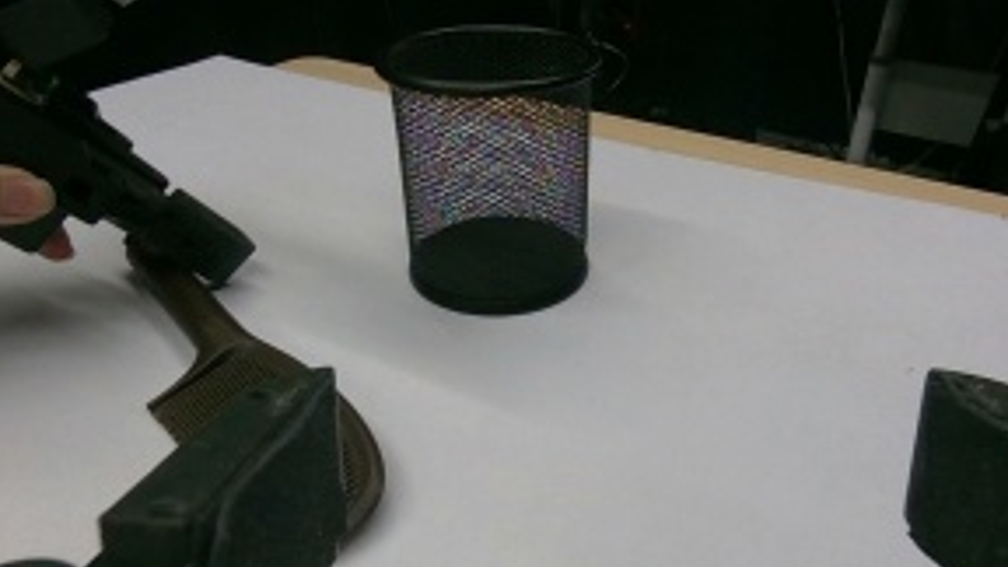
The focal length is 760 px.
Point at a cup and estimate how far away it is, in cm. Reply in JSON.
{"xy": [491, 82], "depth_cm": 29.5}
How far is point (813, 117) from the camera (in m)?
1.97
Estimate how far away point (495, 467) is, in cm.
25.4
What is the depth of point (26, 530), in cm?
23.0
